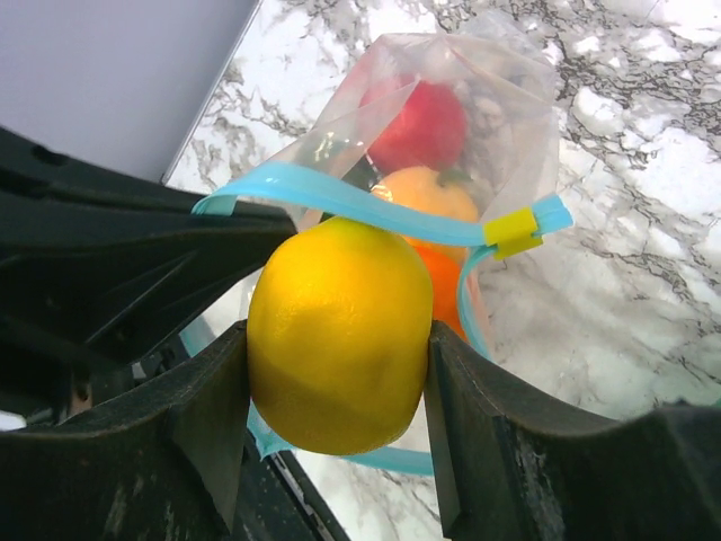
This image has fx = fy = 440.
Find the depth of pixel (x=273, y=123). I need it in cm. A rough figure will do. About 46 centimetres.
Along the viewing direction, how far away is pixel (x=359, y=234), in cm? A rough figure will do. Roughly 13 centimetres from the viewpoint.
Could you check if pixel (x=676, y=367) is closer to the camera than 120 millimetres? No.
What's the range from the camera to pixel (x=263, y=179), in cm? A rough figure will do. Looks like 13 centimetres.
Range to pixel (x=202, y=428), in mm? I'd estimate 86 millimetres.
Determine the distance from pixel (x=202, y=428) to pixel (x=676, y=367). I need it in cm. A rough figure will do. The distance is about 27 centimetres.
